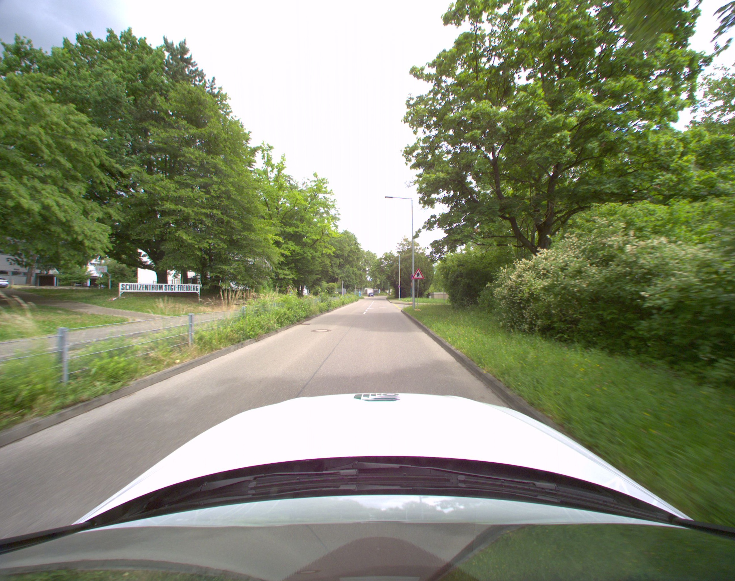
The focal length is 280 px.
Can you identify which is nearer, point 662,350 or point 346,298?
point 662,350

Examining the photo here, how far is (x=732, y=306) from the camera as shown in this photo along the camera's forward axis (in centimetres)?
371

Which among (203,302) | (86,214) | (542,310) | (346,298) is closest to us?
(542,310)

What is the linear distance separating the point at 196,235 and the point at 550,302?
59.9ft

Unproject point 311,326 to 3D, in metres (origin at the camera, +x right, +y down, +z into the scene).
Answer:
(-2.61, 1.61, 11.80)

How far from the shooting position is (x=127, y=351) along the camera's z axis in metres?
4.77

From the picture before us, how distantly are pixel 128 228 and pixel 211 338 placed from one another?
20292 millimetres

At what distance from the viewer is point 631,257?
517 centimetres

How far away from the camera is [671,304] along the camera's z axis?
423cm

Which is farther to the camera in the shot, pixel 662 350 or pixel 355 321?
pixel 355 321

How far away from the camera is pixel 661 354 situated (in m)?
4.78

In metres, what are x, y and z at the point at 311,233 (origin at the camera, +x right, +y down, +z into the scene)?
(-7.46, -6.69, 33.70)

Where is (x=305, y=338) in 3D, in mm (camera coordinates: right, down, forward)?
(-2190, 1585, 8959)

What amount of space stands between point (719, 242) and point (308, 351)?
7455mm

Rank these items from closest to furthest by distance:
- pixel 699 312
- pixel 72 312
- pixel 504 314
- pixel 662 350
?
1. pixel 699 312
2. pixel 662 350
3. pixel 504 314
4. pixel 72 312

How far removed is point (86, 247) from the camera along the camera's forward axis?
11.8 meters

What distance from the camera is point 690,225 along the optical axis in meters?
6.36

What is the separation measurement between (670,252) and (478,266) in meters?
11.9

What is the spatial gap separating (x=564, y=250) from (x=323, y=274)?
37871 millimetres

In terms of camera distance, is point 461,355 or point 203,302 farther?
point 203,302

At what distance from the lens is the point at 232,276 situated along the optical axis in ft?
67.6

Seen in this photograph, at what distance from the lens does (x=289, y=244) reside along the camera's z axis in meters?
33.9

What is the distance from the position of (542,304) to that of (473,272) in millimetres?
10808
